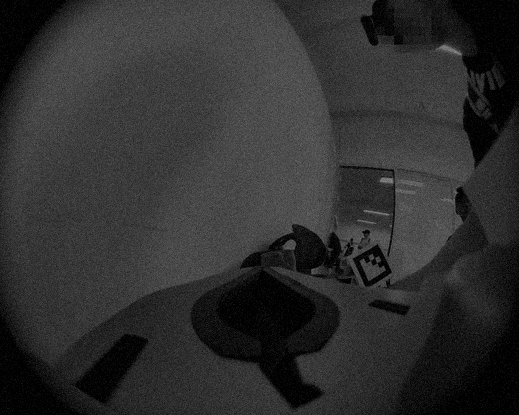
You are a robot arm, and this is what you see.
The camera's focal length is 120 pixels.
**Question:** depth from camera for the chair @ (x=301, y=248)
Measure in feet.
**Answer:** approx. 0.9 feet

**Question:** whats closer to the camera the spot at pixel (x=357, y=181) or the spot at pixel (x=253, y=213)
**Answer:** the spot at pixel (x=253, y=213)

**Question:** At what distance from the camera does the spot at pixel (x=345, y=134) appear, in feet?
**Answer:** approx. 6.1 feet

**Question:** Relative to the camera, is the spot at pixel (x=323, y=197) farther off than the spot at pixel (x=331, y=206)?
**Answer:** no

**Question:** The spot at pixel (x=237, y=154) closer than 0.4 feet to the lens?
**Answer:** no

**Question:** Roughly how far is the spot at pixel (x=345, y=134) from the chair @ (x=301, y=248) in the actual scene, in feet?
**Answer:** approx. 8.7 feet

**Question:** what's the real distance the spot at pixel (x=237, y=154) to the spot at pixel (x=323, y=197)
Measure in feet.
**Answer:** approx. 3.5 feet

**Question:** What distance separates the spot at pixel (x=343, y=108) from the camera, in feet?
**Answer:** approx. 5.4 feet

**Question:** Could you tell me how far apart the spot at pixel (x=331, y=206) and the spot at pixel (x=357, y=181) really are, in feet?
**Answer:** approx. 10.5 feet

